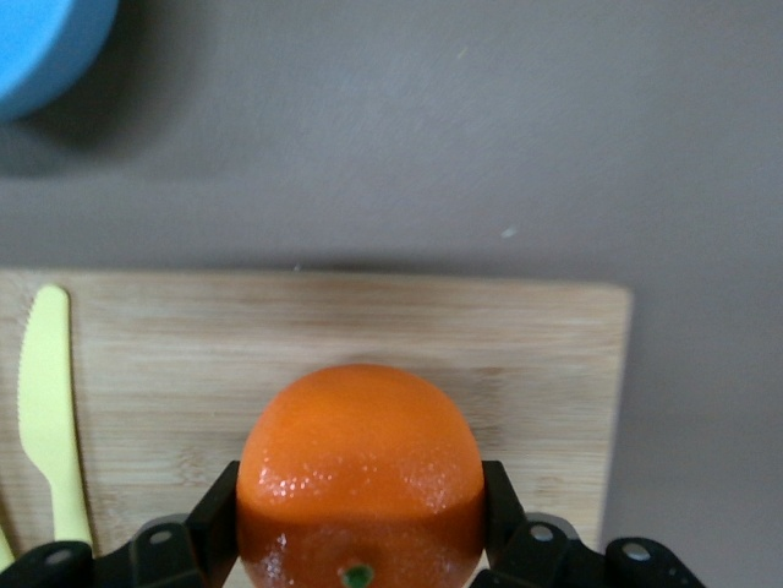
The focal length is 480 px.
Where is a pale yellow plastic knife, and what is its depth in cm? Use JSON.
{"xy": [47, 423], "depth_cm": 18.9}
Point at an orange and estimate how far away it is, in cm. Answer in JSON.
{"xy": [360, 484], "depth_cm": 12.0}
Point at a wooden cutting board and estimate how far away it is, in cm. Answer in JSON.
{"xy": [184, 355], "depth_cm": 18.8}
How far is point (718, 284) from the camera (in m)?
0.205
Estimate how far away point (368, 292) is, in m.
0.187
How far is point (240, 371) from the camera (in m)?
0.191
